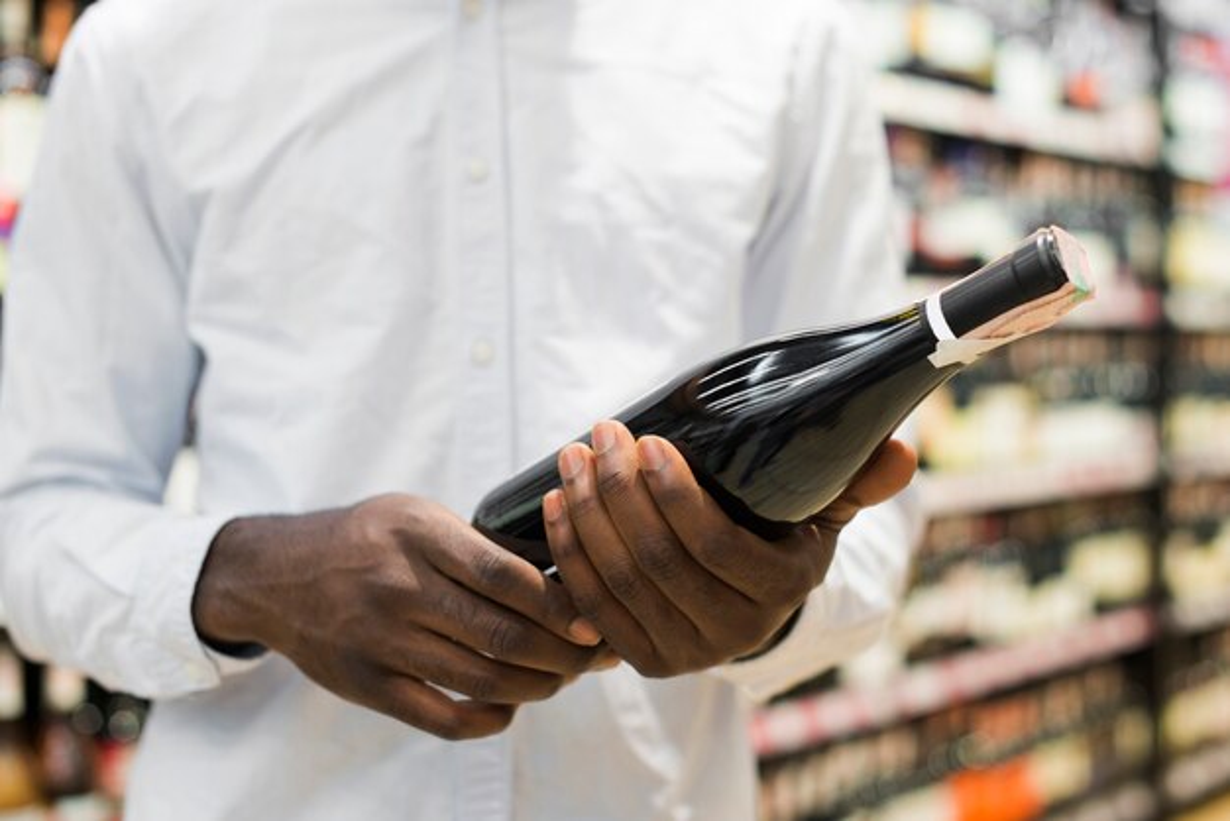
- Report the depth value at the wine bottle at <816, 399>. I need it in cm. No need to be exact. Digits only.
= 104
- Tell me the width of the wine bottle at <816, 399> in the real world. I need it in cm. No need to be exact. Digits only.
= 7
